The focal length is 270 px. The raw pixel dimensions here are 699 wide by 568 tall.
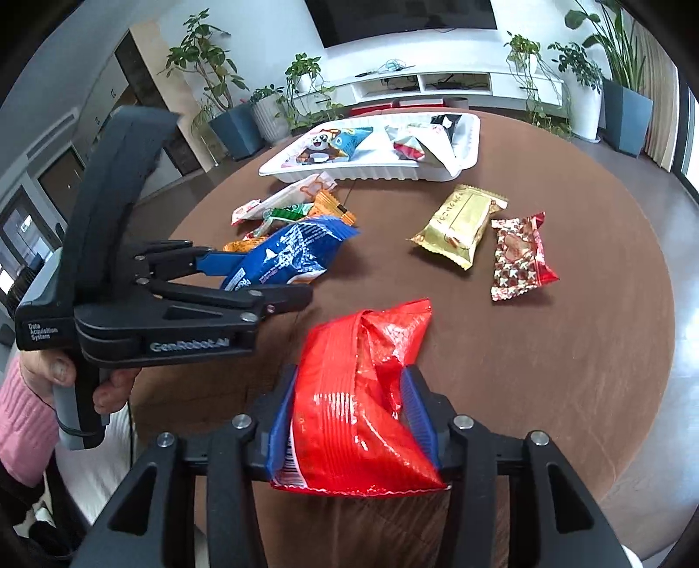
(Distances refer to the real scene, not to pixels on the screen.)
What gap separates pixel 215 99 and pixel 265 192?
2.445 meters

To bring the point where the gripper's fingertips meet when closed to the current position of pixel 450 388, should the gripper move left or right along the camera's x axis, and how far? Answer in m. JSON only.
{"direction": "right", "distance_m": 0.050}

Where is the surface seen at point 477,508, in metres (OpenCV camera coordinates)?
(0.028, 0.046, 0.041)

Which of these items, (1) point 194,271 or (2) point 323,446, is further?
(1) point 194,271

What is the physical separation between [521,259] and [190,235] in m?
0.400

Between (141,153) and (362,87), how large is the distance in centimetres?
213.1

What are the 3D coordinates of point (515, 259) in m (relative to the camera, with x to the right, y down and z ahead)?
(0.104, -0.027, 0.144)

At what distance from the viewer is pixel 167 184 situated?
258.5 cm

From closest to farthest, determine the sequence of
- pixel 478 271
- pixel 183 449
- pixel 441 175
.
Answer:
pixel 183 449 < pixel 478 271 < pixel 441 175

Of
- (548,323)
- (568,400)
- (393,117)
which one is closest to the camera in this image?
(568,400)

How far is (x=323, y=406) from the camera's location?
0.275 feet

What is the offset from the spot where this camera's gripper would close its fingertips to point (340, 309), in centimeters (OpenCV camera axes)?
(-0.7, -3.2, 4.6)

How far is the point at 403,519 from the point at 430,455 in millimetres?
58

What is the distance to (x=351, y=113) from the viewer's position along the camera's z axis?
1.691 m

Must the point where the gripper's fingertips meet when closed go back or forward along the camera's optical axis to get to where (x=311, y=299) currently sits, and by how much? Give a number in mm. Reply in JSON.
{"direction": "forward", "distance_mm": 33}

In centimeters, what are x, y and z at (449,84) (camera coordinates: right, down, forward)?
(69.5, -152.6, 131.6)

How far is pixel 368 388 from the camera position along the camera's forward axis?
3.69 inches

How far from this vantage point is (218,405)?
0.506ft

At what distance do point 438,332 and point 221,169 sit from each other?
2.757m

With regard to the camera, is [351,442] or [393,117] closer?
[351,442]

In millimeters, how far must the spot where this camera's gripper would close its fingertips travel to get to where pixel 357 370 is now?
35

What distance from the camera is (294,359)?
0.532 ft

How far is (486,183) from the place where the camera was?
219mm

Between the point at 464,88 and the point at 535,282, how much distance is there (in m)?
1.943

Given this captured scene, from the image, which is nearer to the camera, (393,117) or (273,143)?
(393,117)

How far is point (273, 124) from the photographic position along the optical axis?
5.850 ft

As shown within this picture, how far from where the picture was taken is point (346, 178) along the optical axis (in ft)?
0.881
